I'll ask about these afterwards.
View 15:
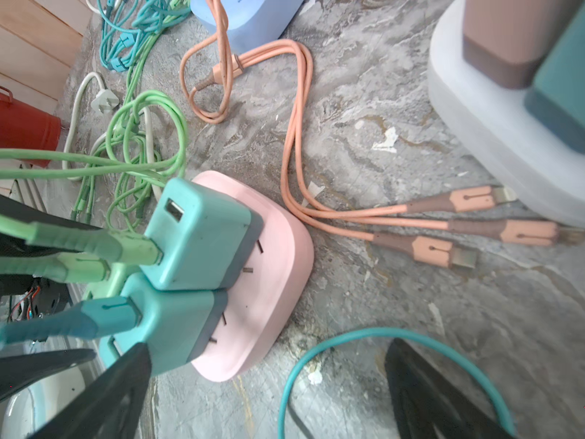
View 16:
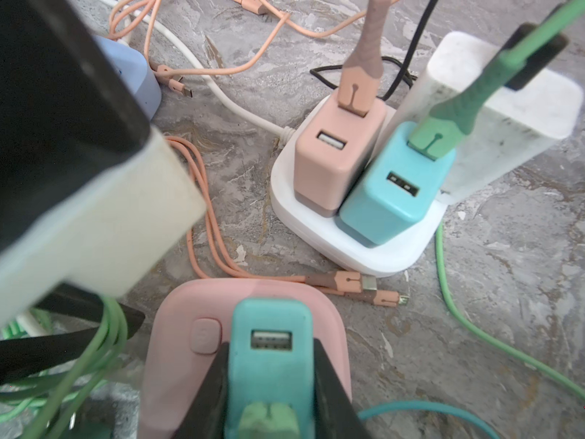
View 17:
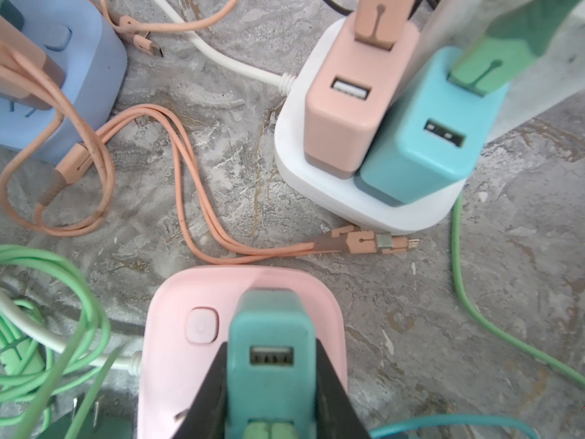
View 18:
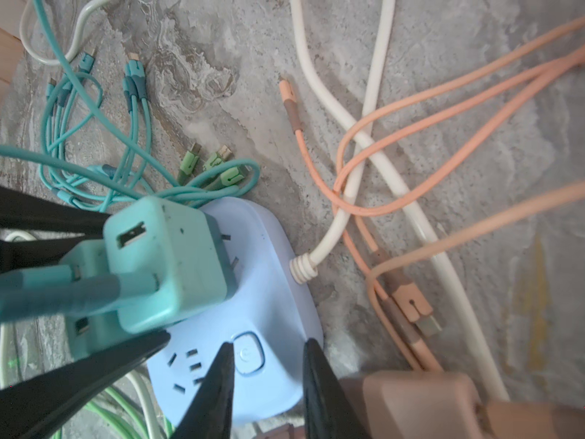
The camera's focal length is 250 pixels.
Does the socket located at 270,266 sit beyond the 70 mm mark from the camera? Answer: Yep.
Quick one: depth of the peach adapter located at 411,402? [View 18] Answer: 87 mm or so.
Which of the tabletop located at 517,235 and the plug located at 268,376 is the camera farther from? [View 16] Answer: The tabletop is further away.
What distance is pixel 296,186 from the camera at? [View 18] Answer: It's 142 mm away.
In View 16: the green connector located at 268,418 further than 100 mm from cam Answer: Nope.
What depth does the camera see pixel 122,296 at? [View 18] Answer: Depth: 65 mm.
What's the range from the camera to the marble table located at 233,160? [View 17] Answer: Roughly 156 mm from the viewpoint.
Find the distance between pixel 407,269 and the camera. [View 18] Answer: Close to 121 mm.
